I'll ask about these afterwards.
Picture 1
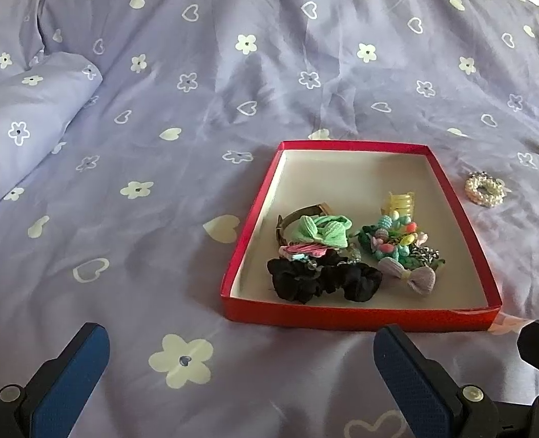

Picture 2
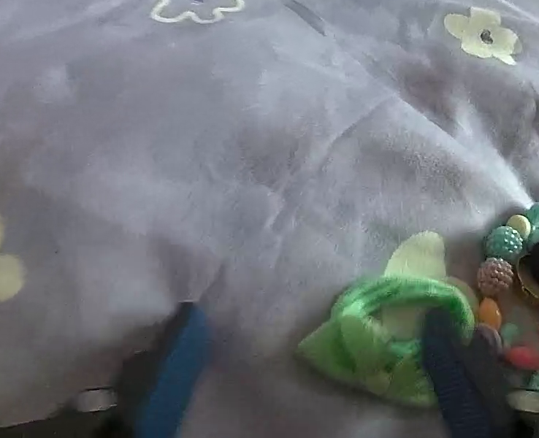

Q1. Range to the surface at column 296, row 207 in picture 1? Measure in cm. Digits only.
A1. 34.8

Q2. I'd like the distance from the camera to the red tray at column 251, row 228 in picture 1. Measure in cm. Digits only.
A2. 29.6

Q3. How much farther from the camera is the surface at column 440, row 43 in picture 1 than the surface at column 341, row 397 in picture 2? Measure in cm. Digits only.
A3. 42.2

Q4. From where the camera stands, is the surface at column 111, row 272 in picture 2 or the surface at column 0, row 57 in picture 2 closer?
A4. surface at column 111, row 272 in picture 2

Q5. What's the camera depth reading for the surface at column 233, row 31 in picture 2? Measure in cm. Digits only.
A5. 17.1

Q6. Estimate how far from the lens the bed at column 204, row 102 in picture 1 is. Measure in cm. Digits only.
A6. 55.0

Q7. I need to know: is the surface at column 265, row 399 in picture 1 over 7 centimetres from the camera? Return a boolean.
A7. True

